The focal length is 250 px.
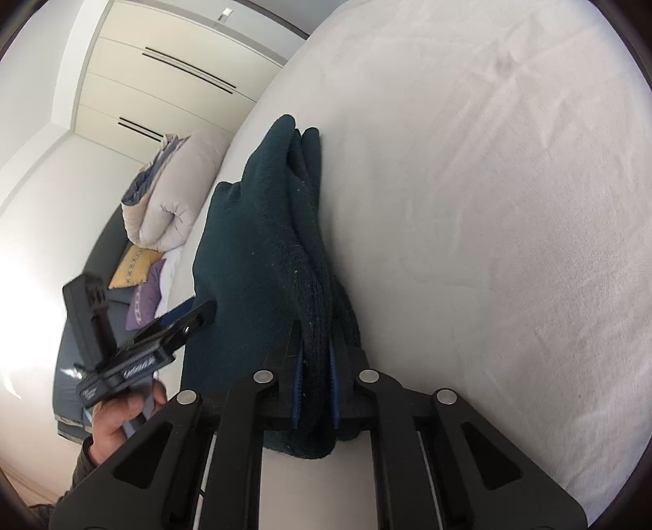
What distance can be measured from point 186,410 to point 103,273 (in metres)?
1.92

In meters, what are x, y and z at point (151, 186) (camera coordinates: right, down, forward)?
(-0.795, -0.392, 1.009)

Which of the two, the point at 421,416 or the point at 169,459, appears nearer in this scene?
the point at 169,459

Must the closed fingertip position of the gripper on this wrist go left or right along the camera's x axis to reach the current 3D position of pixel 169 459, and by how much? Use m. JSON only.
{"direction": "left", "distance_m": 0.037}

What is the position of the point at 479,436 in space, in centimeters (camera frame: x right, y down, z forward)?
(5.0, 5.1, 5.0)

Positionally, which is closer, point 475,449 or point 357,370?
point 475,449

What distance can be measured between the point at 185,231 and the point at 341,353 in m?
1.26

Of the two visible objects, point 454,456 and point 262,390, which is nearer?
point 454,456

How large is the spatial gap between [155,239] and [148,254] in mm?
189

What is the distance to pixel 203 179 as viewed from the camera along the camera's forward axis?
1124 millimetres

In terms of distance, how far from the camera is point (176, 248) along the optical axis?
1267mm

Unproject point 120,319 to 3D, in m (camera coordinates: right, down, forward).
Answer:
(-1.238, 0.337, 1.236)

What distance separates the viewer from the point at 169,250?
1.26m

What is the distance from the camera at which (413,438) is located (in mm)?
52

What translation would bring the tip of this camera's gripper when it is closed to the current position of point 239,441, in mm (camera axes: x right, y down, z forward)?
(-20, 8, -79)

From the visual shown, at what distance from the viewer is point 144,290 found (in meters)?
1.17

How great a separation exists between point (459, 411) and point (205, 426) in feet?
0.26

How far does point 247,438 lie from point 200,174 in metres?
1.30

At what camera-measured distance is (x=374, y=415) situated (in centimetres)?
6.6

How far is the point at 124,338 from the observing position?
119.3 centimetres

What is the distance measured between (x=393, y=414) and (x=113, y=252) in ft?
6.61

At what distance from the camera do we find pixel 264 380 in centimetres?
7.6

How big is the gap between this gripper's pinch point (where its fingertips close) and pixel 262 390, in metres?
0.06

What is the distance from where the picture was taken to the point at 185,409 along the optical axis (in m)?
0.06
